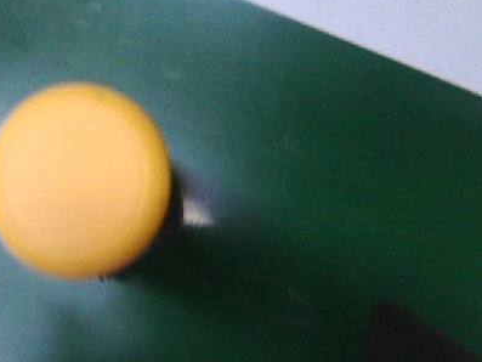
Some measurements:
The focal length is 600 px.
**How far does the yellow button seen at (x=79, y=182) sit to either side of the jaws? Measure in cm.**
1.8cm left

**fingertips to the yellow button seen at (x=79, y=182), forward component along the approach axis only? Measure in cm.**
around 0.9cm

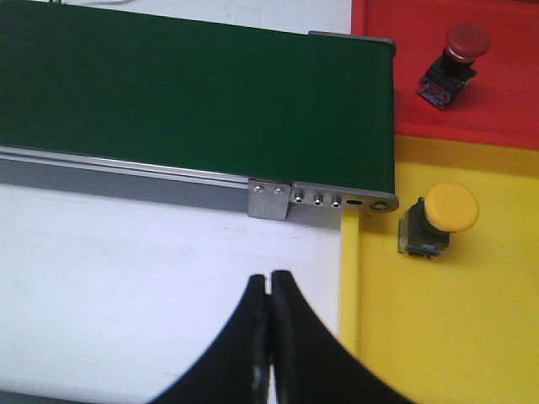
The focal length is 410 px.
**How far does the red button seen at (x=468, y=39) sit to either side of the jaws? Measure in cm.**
17.1cm right

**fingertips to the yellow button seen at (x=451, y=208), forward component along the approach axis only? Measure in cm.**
around 17.6cm

